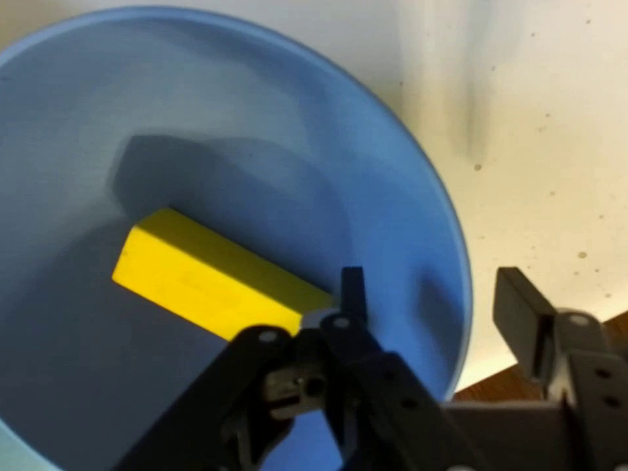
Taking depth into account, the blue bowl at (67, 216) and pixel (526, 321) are 17 centimeters apart.
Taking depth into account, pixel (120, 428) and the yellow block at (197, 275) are 7 centimeters apart.
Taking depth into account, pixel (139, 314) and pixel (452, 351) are 14 centimeters apart.
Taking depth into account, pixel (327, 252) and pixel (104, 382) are 11 centimeters apart.
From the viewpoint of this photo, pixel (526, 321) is 14 centimeters away.
